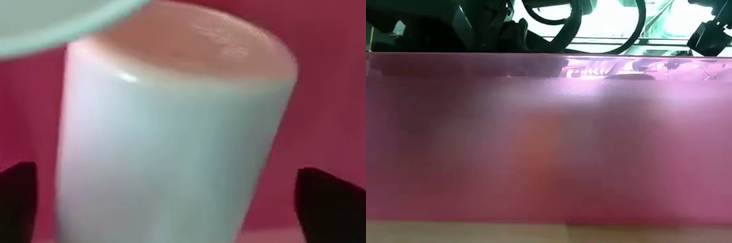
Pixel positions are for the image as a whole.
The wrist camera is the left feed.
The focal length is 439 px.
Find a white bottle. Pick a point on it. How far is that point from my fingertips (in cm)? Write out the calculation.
Where the fingertips would meet: at (174, 189), depth ≈ 11.0 cm
White bottle: at (172, 164), depth ≈ 7.8 cm
Forward = object depth - fingertip depth = 7.8 - 11.0 = -3.2 cm
Right of the fingertips ≈ -0.3 cm
Down from the fingertips ≈ -1.0 cm
Straight-line distance = √(forward² + right² + down²) = √((-3.2)² + (-0.3)² + (-1.0)²) = 3.4 cm
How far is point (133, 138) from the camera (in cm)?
7.7
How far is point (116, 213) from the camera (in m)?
0.084
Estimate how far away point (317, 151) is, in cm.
12.3
